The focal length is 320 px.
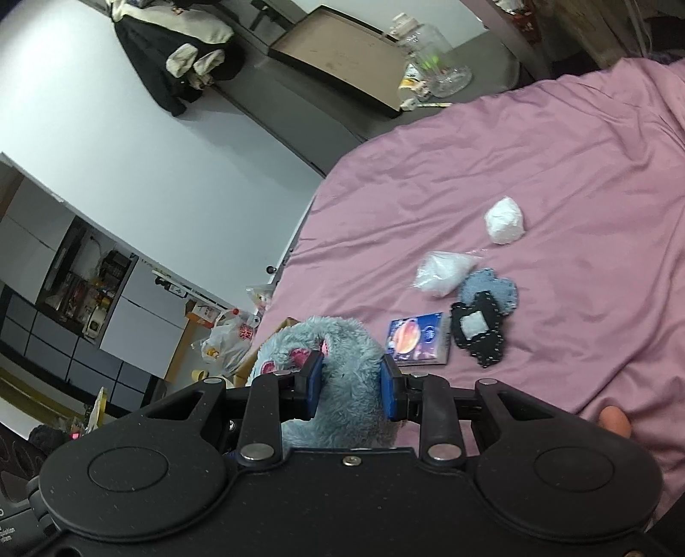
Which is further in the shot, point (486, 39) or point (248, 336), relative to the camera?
point (248, 336)

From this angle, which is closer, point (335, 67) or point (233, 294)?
point (335, 67)

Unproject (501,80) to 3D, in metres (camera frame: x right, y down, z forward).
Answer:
(0.313, -0.421, 0.516)

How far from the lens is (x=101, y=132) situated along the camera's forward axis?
102.5 cm

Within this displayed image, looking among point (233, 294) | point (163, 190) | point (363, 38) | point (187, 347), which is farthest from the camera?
point (187, 347)

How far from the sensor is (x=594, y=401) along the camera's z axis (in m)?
0.183

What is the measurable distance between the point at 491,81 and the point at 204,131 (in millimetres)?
1382

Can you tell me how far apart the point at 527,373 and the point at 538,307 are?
0.210 feet

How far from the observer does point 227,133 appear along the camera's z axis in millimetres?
1455

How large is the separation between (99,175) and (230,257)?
794mm

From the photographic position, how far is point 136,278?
2149mm

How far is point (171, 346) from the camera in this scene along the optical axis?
2345 millimetres

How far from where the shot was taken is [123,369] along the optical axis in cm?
240.2

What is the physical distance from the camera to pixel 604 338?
203mm

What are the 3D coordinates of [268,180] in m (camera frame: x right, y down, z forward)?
(-0.451, -0.551, 1.631)

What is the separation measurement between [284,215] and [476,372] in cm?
157.2

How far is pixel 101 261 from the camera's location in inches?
87.55

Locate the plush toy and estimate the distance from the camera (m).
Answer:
(343,364), 0.131 m
